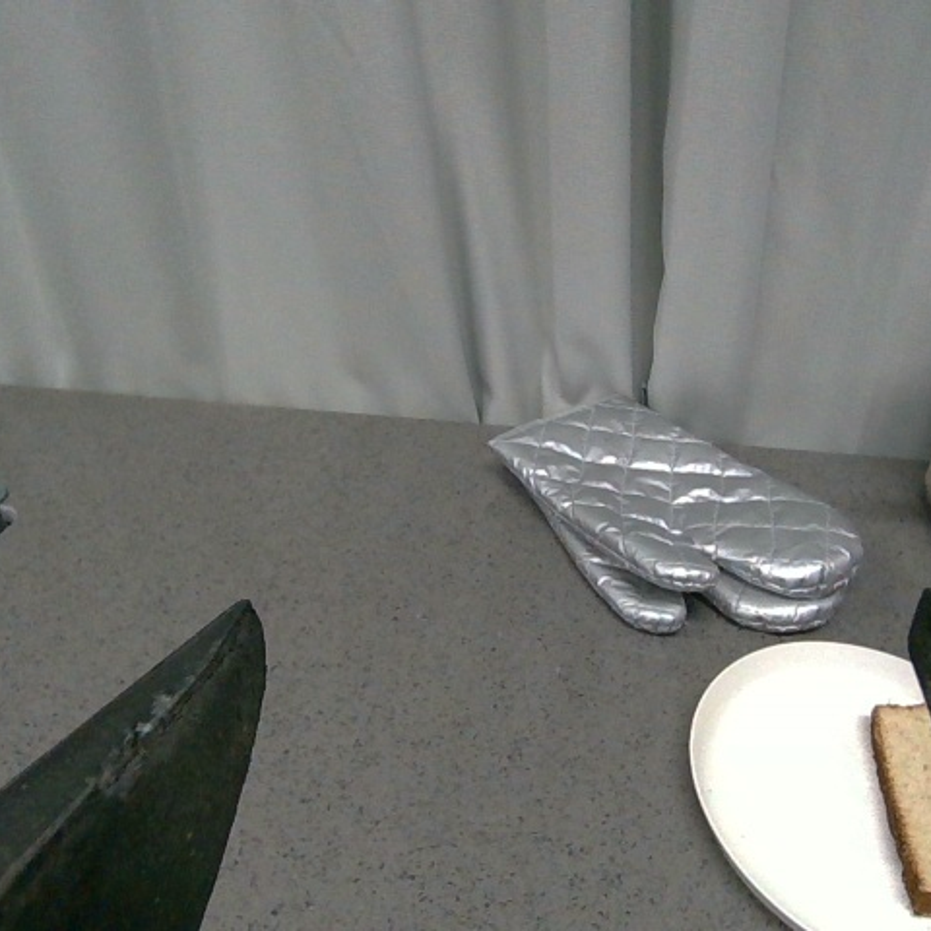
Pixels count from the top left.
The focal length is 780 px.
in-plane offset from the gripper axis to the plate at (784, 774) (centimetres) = right: 14.0 and down: 27.9
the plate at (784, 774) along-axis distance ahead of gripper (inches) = 7.8
